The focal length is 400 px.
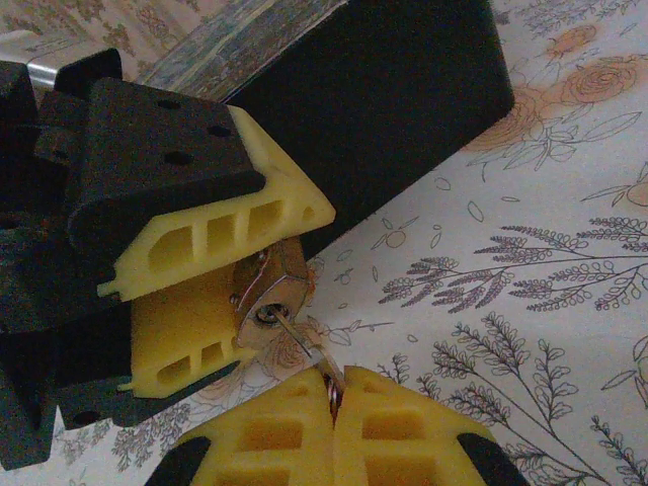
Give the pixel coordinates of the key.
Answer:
(304, 342)

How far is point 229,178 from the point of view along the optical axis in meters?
0.08

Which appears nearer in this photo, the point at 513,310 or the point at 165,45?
the point at 513,310

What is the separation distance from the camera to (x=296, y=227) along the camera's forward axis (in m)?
0.11

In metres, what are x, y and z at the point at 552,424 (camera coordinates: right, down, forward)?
(0.060, 0.049, 0.105)

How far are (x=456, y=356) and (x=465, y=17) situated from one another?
12.4cm

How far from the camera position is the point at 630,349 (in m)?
0.11

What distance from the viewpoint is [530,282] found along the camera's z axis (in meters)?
0.13

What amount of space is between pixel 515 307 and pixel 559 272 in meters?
0.02

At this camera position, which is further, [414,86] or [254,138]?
[414,86]

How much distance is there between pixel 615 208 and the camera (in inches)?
5.17

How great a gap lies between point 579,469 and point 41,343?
0.13m

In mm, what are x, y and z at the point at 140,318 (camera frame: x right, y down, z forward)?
(-51, 21, 107)

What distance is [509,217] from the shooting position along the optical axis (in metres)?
0.15

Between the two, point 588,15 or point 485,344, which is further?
point 588,15

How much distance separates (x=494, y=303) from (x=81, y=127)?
0.13 m

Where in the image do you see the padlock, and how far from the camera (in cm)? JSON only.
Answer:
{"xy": [265, 296], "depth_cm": 9.8}

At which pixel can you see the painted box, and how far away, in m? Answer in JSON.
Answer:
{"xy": [405, 91], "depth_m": 0.158}

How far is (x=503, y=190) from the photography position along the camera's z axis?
0.525 feet

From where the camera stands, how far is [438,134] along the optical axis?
0.18 m
